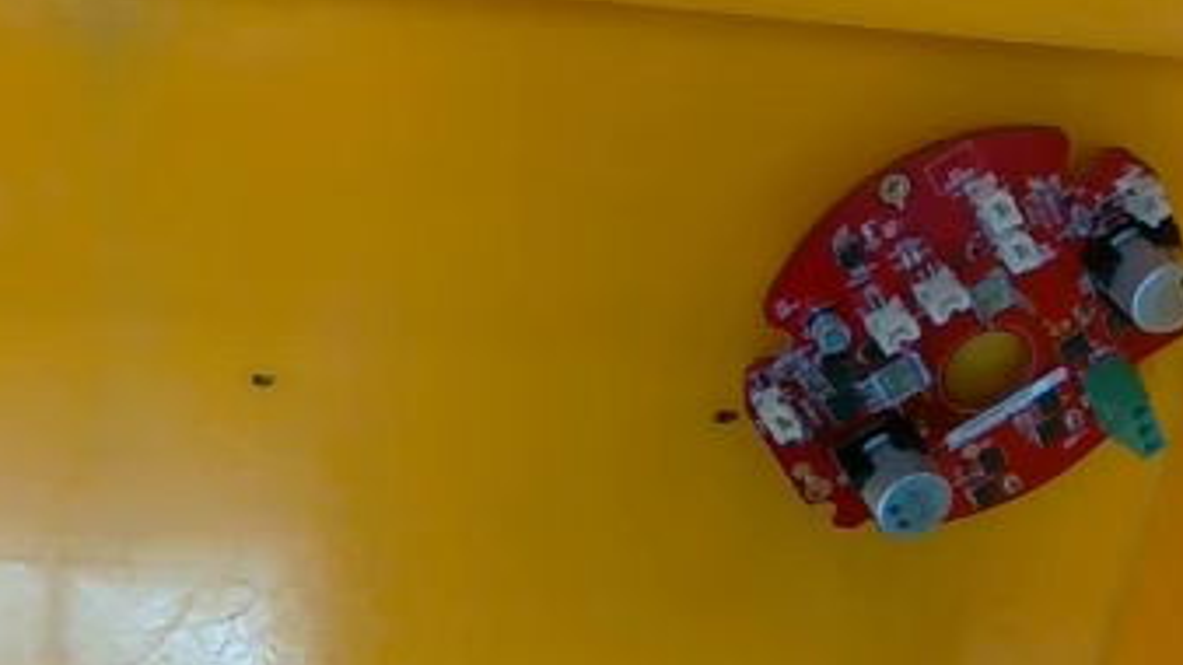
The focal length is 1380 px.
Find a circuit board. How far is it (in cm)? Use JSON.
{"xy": [883, 316], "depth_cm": 26.4}
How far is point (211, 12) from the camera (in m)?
0.248
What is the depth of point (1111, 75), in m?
0.267
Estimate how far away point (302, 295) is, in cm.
26.9
